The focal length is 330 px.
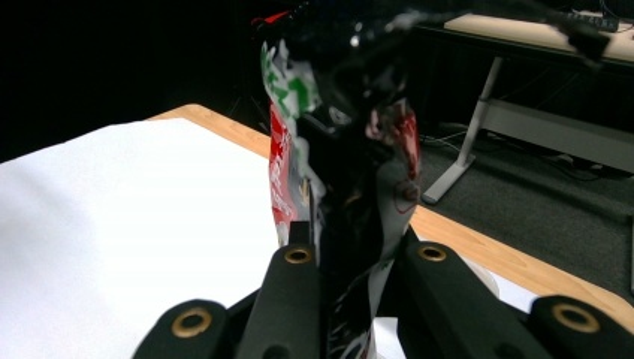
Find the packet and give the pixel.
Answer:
(352, 163)

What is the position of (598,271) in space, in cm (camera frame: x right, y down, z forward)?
(109.0, 35.6, 124.5)

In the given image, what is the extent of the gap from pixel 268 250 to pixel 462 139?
178.6 cm

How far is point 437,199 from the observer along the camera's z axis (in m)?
1.492

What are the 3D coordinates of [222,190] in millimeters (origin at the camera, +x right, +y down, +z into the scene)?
(-131, 16, 453)

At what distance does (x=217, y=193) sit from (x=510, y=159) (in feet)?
6.088

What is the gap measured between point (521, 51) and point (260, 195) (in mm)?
825

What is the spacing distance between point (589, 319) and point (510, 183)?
73.06 inches

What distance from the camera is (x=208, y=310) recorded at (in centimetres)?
6.2

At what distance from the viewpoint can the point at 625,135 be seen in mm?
1311

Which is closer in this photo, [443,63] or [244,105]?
[244,105]

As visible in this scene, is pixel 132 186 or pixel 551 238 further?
pixel 551 238

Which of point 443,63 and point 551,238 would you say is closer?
point 551,238

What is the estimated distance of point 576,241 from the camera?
4.449 ft

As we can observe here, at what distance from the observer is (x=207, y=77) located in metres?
1.308

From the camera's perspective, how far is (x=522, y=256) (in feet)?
1.296

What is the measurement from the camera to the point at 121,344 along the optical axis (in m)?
0.282

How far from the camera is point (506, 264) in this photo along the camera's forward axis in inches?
15.05
